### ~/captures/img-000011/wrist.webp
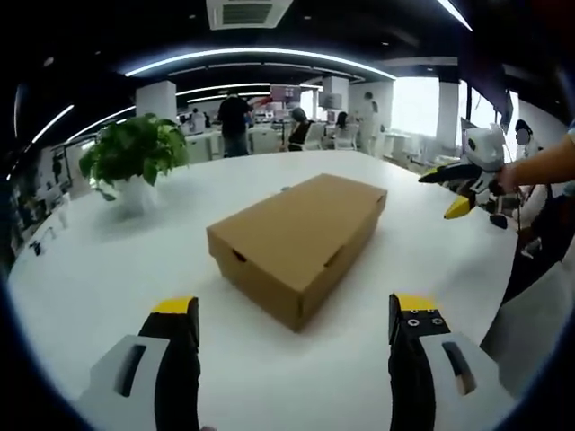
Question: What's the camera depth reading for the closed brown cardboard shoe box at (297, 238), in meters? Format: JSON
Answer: {"answer_m": 0.22}

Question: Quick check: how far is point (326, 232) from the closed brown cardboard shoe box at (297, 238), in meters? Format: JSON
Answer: {"answer_m": 0.04}

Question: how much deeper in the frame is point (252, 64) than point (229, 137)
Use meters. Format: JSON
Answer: {"answer_m": 1.42}

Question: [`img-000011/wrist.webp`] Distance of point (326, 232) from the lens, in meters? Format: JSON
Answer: {"answer_m": 0.22}

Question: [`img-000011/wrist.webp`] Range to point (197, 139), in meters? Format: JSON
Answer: {"answer_m": 2.57}

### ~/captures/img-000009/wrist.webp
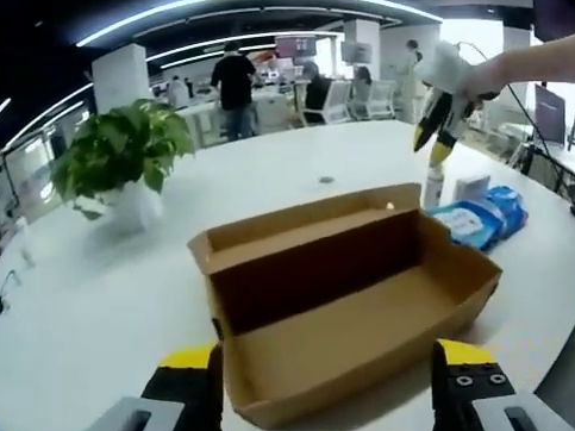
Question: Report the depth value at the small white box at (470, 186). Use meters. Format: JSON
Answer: {"answer_m": 0.43}

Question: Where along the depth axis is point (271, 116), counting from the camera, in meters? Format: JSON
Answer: {"answer_m": 3.01}

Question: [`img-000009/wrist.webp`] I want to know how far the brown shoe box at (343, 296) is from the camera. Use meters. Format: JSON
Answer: {"answer_m": 0.31}

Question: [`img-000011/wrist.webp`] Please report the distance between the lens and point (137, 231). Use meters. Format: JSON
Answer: {"answer_m": 0.37}

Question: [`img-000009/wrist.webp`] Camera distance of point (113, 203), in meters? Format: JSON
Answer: {"answer_m": 0.46}

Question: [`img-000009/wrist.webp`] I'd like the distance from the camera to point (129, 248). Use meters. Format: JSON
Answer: {"answer_m": 0.48}

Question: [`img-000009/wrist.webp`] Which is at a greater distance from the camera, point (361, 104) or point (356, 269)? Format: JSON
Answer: {"answer": "point (361, 104)"}

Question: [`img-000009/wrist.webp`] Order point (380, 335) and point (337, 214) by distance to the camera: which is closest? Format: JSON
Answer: {"answer": "point (380, 335)"}

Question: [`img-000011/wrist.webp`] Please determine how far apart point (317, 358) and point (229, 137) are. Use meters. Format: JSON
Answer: {"answer_m": 2.90}

